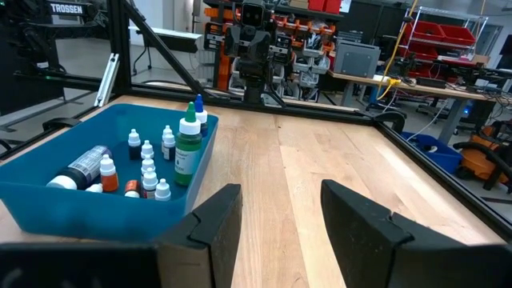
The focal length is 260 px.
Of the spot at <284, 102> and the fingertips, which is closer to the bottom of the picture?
The fingertips
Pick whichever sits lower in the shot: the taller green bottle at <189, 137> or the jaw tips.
The jaw tips
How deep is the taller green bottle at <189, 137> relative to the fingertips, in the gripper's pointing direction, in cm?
About 22.9 centimetres
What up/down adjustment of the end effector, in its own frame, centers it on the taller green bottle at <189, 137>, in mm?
Down: 55 millimetres
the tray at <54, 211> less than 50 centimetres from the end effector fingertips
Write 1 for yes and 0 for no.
1
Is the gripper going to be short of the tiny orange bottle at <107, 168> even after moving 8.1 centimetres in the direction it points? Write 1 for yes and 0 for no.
1
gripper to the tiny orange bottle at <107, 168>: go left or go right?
Left
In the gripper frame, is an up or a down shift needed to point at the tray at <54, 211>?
Down
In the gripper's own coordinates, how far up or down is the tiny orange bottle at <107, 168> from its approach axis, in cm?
Down: 8.0 centimetres
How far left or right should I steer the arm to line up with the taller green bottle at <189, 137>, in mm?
Left: 102 millimetres
